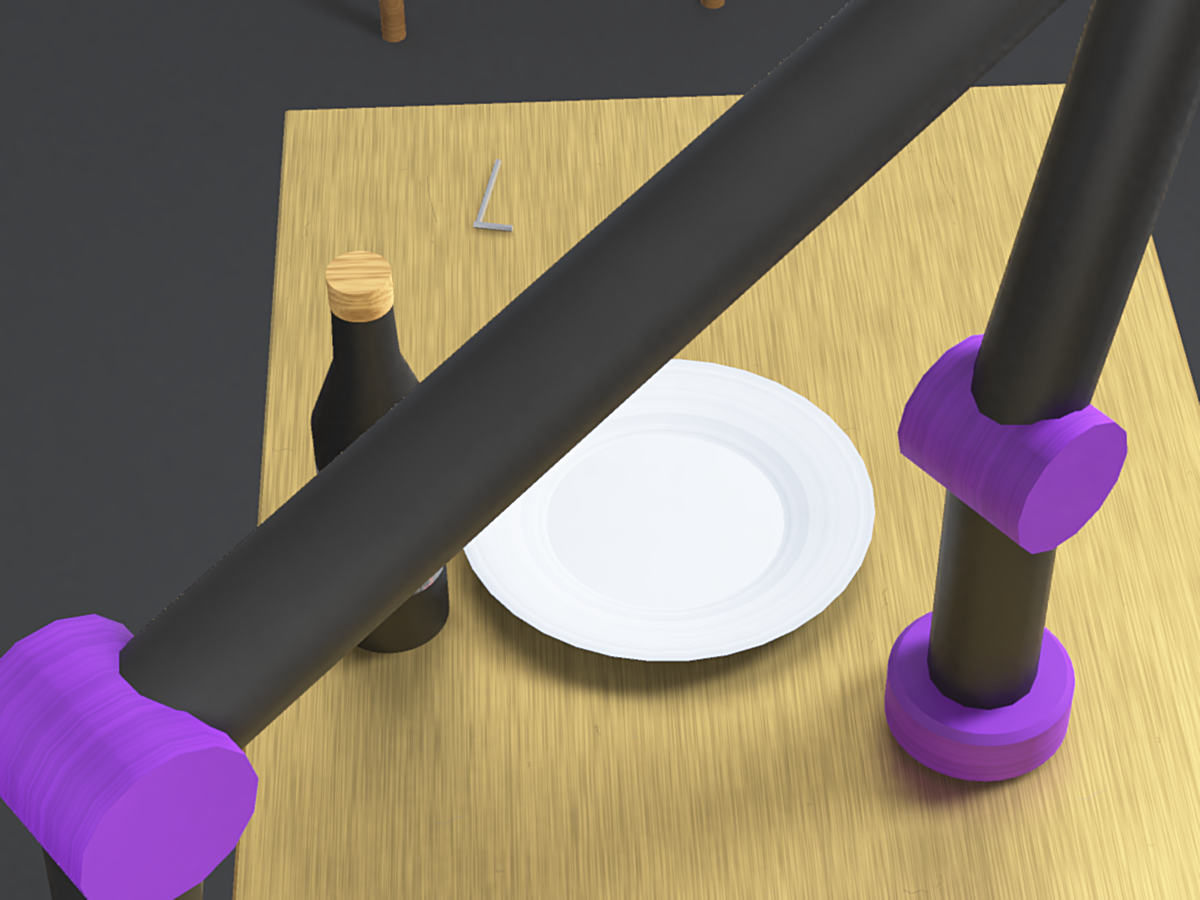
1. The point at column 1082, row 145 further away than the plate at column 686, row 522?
no
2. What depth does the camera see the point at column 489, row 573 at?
1.40 meters
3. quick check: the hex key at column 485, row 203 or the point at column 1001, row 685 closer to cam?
the point at column 1001, row 685
